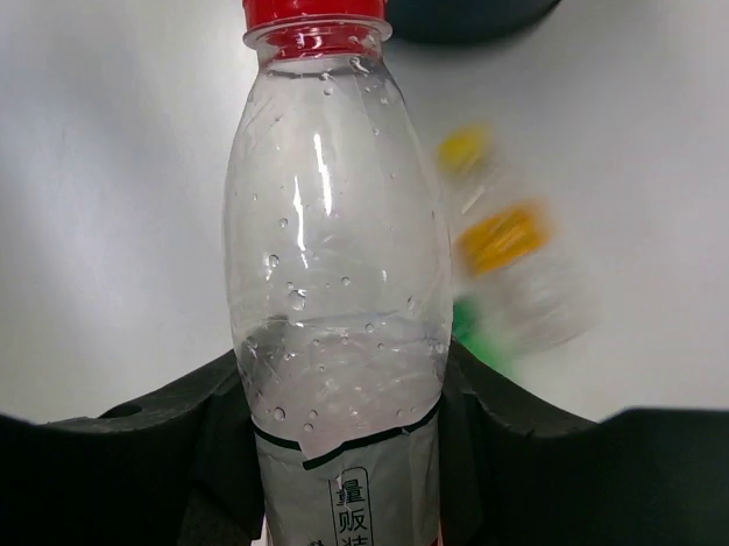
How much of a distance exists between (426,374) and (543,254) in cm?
23.8

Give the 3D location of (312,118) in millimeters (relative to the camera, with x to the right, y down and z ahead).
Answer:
(-10, -29, 85)

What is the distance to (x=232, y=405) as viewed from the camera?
3.37 inches

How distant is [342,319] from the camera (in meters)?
0.086

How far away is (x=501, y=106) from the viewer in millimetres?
301

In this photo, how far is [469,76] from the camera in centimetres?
30.0

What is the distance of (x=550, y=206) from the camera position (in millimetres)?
303

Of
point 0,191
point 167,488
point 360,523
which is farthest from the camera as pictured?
point 0,191

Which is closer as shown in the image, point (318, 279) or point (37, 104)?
point (318, 279)

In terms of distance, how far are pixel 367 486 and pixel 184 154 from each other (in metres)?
0.266

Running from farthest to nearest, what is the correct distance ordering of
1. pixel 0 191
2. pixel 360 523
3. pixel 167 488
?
pixel 0 191, pixel 360 523, pixel 167 488

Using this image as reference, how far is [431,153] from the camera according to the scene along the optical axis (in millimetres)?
300

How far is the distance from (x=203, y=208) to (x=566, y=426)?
27.5 centimetres

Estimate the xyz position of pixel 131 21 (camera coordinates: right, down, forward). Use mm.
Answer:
(-150, -161, 292)

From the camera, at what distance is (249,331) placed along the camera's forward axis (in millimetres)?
91

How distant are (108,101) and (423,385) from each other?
0.298 metres

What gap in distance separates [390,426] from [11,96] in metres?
0.337

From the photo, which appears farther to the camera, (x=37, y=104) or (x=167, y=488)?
(x=37, y=104)

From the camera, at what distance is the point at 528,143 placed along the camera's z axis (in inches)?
11.89

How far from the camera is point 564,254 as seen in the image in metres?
0.303

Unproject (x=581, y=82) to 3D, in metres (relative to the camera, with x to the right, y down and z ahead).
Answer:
(0.147, -0.129, 0.303)

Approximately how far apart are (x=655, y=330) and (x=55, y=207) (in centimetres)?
40.4

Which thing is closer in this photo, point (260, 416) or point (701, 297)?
point (260, 416)
